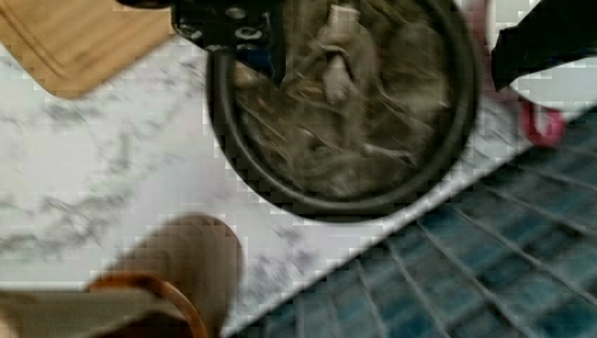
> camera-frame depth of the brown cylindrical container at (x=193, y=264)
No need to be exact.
~29cm
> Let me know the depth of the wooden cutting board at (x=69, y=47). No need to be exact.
~36cm
